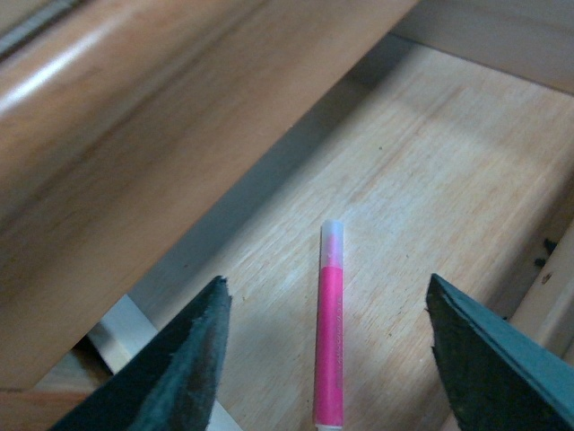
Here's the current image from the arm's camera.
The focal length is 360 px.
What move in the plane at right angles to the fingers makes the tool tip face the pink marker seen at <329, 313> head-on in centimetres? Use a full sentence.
In its own frame, the gripper should go toward the pink marker seen at <329, 313> by 1.8 cm right and 10.2 cm down.

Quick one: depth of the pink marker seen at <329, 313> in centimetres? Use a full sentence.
In this image, the depth of the pink marker seen at <329, 313> is roughly 23.3 cm.

